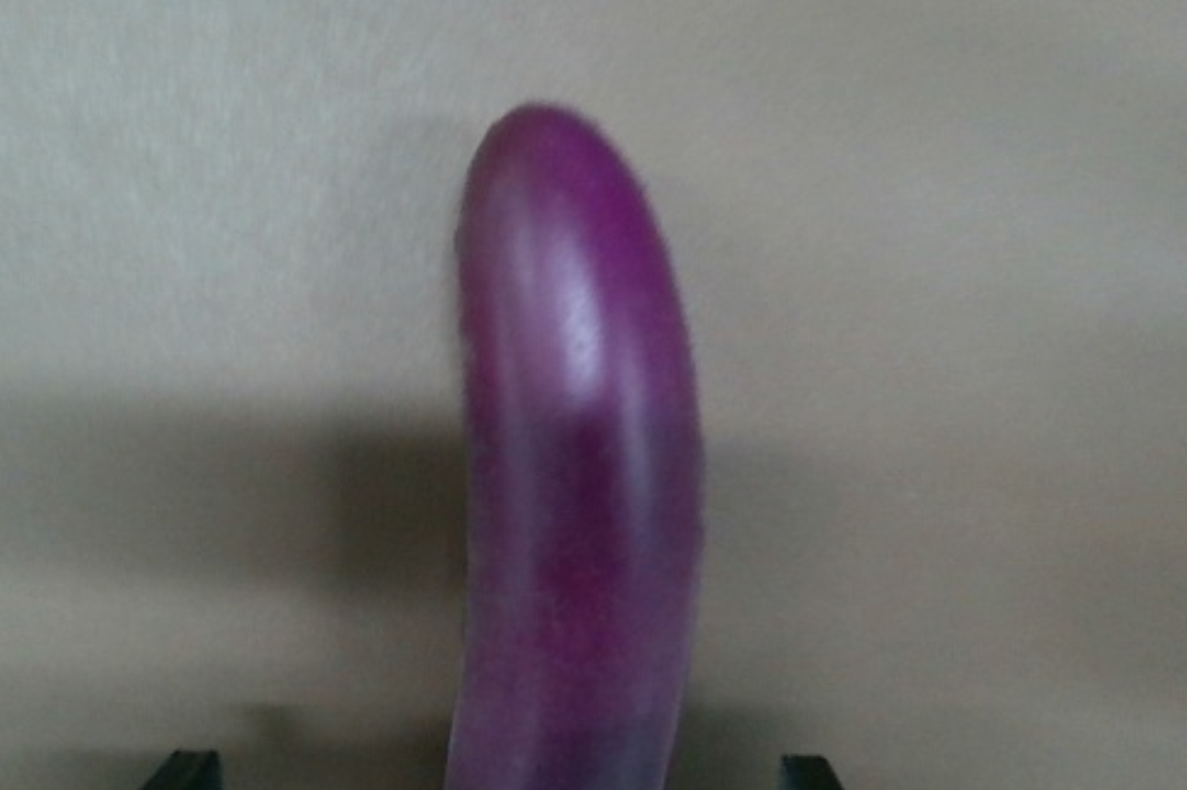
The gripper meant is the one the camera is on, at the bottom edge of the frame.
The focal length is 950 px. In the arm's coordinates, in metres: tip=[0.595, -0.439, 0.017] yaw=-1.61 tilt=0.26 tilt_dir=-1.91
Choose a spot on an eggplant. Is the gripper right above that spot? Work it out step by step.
Eggplant: at (567, 555)
Spot straight below the gripper: (503, 775)
Error right in the picture ~ 0.005 m
Error up in the picture ~ 0.047 m
Picture right, in the arm's axes = (cos(yaw), sin(yaw)) = (cos(-1.61), sin(-1.61)) = (-0.039, -0.999)
Picture up, in the arm's axes = (-sin(yaw), cos(yaw)) = (0.999, -0.039)
Move = error right * picture right + error up * picture up = 0.005 * (-0.039, -0.999) + 0.047 * (0.999, -0.039) = (0.047, -0.007) m
Goal = tip + move = (0.595, -0.439) + (0.047, -0.007) = (0.642, -0.446) m
Distance to move = sqrt(0.047**2 + (-0.007)**2) = 0.048 m
Lined up (within 0.02 m)? 0.048 >= 0.02, so no
